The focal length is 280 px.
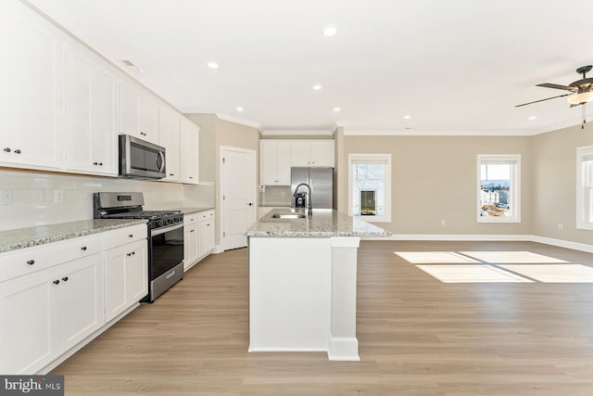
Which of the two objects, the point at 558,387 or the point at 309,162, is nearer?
the point at 558,387

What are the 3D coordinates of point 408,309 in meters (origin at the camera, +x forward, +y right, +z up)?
(2.75, 1.11, -1.11)

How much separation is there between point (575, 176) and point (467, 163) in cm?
190

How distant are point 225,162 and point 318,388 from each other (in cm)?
439

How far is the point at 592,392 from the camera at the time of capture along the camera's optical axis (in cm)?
161

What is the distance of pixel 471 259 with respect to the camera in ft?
15.7

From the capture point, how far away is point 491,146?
658 centimetres

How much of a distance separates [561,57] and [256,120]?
14.9 feet

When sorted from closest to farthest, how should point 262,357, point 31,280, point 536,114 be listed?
point 31,280, point 262,357, point 536,114

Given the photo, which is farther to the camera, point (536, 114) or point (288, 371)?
point (536, 114)

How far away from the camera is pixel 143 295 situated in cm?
274

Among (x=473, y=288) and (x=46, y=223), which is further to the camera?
(x=473, y=288)

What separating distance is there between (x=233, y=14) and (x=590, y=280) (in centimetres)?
525

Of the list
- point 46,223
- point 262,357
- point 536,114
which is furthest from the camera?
point 536,114

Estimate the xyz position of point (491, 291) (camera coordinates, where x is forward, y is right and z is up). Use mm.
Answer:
(3219, 2278, -1093)

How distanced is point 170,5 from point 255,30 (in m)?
0.70

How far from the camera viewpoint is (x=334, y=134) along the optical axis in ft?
21.1

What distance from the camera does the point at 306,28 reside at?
247cm

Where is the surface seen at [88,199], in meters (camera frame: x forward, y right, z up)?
(2.77, -2.09, -0.02)

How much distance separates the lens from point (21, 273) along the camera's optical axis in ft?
4.88

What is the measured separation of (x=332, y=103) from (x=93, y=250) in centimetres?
386

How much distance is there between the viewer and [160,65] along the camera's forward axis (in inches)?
126

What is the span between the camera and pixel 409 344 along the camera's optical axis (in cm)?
211
